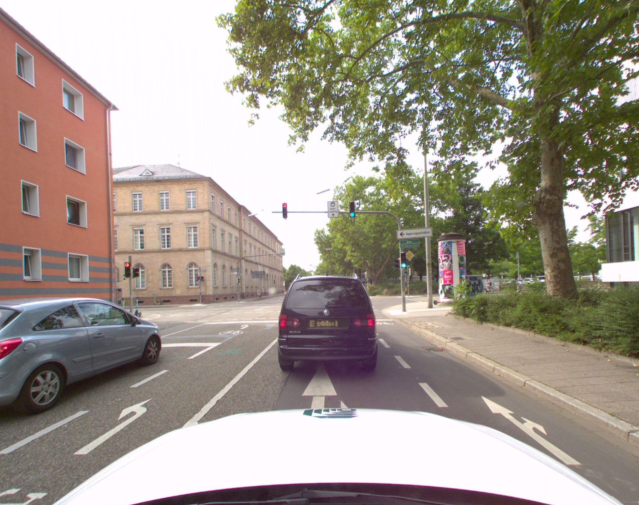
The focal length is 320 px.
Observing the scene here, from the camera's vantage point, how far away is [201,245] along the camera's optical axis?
118 ft

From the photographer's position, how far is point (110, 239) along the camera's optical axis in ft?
61.8

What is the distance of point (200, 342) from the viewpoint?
8.99 metres

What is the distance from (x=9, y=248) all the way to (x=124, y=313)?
1102 cm

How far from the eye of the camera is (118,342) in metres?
5.49

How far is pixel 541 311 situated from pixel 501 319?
1946 millimetres

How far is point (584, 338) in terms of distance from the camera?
6.06 m

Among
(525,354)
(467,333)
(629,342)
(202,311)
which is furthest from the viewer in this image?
(202,311)

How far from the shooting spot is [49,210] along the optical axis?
15103 millimetres

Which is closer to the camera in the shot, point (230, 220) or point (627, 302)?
point (627, 302)

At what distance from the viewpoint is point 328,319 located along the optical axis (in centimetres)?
518

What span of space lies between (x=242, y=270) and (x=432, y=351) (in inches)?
1698

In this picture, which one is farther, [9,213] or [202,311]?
[202,311]

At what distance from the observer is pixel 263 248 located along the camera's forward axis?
208 ft

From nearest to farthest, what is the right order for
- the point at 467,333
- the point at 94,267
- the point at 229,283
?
1. the point at 467,333
2. the point at 94,267
3. the point at 229,283

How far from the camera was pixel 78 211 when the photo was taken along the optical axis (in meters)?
17.2

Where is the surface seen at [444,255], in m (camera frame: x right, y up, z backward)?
(7.29, -0.17, -18.92)

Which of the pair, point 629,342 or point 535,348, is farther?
point 535,348

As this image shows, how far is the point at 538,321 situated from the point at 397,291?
31945mm

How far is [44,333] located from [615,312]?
8618 millimetres

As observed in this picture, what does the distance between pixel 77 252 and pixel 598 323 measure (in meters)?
20.2

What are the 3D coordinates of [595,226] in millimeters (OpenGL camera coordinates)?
(36789, 3369, -43084)

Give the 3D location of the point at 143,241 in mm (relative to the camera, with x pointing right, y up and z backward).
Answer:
(-19238, 1120, -36182)
